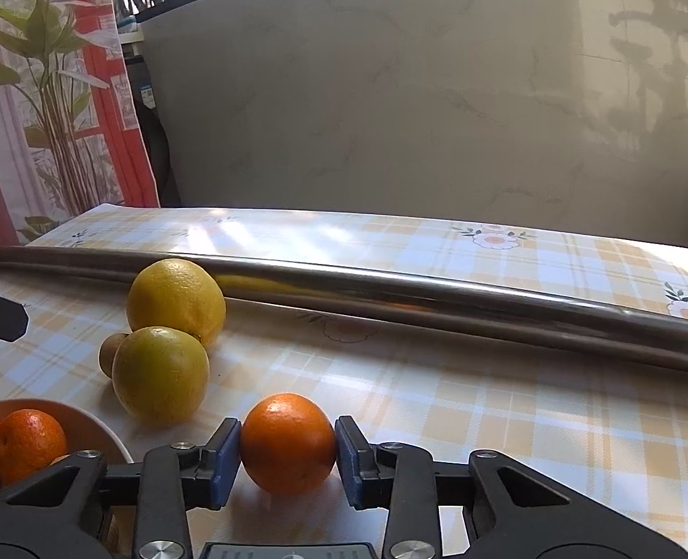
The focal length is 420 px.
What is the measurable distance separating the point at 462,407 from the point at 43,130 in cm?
98.1

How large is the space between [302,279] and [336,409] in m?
0.088

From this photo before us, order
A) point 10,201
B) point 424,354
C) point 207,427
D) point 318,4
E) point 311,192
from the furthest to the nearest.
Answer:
1. point 311,192
2. point 318,4
3. point 10,201
4. point 424,354
5. point 207,427

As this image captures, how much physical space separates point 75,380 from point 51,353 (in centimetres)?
5.1

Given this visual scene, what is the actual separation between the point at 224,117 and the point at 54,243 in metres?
1.193

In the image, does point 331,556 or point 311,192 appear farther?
point 311,192

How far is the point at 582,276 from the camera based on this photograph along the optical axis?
0.280m

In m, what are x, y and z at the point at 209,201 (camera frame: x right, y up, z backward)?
(-0.554, 0.334, -1.715)

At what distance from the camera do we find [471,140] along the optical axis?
48.72 inches

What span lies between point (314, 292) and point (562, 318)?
0.458 ft

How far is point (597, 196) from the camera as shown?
1.146 meters

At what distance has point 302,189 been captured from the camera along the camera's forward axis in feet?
5.056

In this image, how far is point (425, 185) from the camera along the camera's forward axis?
4.476 feet

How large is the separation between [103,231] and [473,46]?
1122 millimetres

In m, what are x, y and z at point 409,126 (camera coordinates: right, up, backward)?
(0.215, 0.487, -1.294)

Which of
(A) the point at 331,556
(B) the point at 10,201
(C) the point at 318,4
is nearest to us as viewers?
(A) the point at 331,556

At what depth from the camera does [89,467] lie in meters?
0.071

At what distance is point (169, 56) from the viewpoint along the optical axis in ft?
4.774

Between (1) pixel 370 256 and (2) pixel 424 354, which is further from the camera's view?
(1) pixel 370 256

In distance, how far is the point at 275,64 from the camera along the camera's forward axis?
1.342 meters

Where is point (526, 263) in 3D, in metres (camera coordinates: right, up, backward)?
(0.138, 0.014, -0.303)

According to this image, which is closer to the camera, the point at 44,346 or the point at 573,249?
the point at 44,346

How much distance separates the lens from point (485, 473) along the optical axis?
8.0cm
